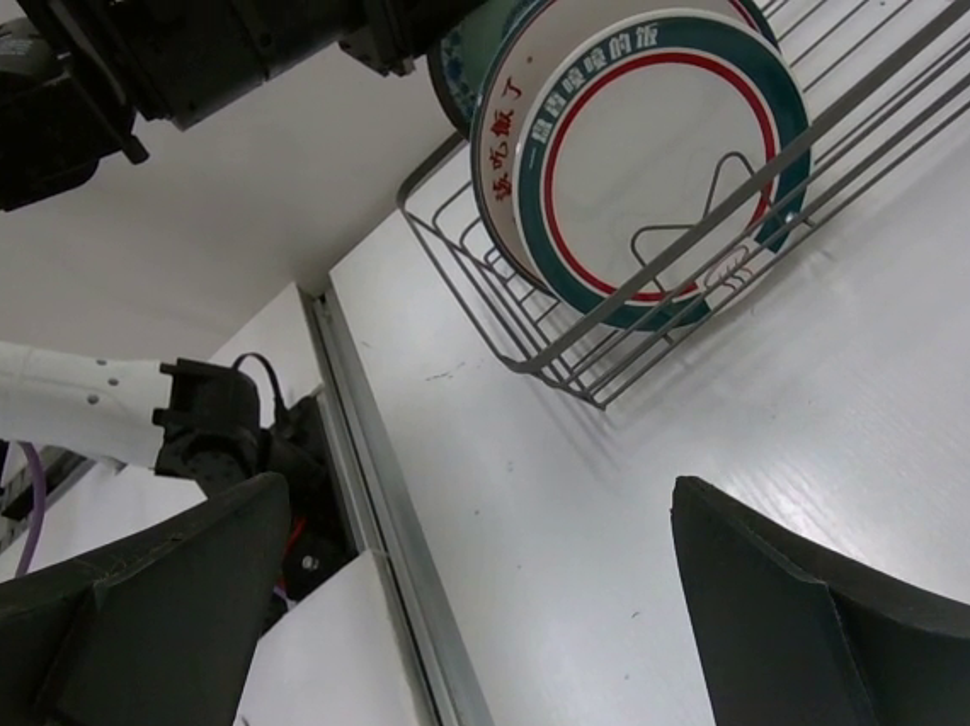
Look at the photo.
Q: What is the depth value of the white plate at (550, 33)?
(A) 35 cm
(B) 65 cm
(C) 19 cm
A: (A)
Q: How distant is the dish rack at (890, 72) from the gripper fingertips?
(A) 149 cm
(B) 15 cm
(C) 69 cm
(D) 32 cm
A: (D)
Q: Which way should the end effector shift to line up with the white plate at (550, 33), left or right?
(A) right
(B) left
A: (A)
